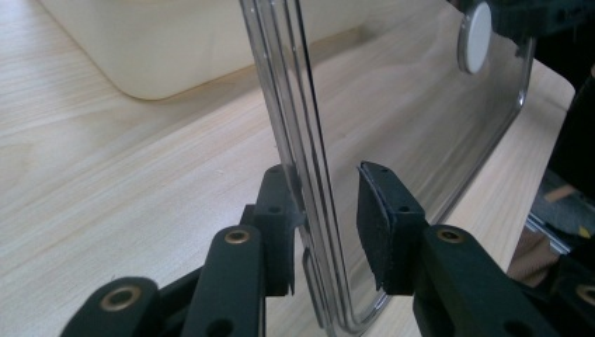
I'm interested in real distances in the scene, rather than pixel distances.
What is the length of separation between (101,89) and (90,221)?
0.318 ft

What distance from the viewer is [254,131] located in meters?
0.221

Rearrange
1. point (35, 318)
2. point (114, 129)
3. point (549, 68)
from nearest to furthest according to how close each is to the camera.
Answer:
point (35, 318), point (114, 129), point (549, 68)

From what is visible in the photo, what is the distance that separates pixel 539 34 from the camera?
23.6 centimetres

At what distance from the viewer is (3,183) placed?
0.510 ft

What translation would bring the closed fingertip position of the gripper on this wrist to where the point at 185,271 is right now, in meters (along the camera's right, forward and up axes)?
(-0.067, 0.043, -0.046)

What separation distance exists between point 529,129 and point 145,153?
375 mm

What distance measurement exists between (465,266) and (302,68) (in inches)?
2.11

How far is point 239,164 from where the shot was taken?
20.1 centimetres

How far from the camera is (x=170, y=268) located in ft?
0.509

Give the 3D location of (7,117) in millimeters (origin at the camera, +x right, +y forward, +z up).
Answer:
(-168, 175, 30)

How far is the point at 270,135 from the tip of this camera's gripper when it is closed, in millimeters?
117

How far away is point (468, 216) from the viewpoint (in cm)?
23.3

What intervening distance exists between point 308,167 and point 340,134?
165mm

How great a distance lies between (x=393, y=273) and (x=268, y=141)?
15.5 centimetres

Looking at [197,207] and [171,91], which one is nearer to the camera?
[197,207]

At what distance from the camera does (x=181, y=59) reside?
0.193 m

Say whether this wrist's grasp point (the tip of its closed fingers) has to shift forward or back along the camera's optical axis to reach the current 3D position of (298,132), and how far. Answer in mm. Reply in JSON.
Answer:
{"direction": "back", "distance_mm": 42}

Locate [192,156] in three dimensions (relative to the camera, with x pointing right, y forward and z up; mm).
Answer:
(-67, 195, 8)

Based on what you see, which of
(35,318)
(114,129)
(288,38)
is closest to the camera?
(288,38)

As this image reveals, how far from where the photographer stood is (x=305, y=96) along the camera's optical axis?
0.228 ft

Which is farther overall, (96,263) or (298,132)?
(96,263)

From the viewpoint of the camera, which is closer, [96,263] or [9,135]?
[96,263]

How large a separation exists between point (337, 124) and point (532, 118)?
259 mm

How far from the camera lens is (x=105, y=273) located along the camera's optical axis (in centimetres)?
14.6

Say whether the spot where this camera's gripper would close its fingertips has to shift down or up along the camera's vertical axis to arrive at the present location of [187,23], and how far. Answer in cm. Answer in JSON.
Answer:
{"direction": "up", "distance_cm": 9.1}

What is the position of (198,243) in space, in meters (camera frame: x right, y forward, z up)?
(-0.054, 0.166, -0.041)
